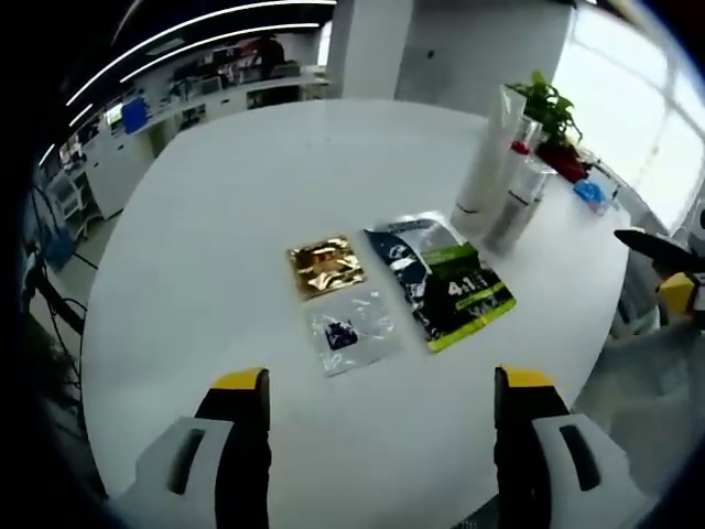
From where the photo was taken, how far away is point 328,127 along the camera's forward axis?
19.88 inches

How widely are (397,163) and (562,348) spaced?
15.19 inches

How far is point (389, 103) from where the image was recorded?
851 mm

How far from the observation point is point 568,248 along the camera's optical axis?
0.316 metres

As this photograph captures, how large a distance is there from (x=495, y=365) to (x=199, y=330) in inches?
10.40

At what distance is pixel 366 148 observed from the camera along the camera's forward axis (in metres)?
0.423

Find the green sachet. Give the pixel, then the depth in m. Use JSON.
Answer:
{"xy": [441, 281], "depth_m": 0.222}

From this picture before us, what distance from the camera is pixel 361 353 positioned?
173mm

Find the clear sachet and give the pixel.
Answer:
[349, 333]

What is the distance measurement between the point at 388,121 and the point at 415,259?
56.9 centimetres

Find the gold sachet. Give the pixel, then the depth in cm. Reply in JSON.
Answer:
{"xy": [324, 265], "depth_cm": 22.3}

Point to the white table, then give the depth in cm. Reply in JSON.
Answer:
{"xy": [221, 220], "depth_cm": 24.6}

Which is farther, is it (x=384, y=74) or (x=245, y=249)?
(x=384, y=74)

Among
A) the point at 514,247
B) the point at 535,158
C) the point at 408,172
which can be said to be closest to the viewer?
the point at 514,247

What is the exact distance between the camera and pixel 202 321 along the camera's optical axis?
0.541 feet

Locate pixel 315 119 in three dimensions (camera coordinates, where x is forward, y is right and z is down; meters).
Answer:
(0.554, -0.173, -0.438)

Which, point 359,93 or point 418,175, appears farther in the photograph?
point 359,93

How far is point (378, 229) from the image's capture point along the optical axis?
260mm

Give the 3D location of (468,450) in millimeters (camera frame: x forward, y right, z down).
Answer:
(128, 71, 135)

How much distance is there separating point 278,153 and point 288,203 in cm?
18.5

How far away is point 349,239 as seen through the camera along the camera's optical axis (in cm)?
24.9
